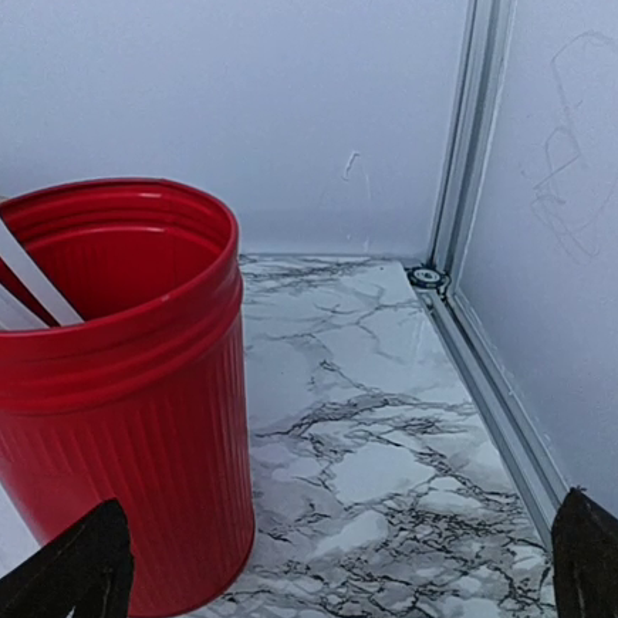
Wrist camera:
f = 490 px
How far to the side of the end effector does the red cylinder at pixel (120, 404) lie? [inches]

Approximately 2.1 in left.

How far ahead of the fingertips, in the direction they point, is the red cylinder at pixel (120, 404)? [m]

Around 0.024 m forward.

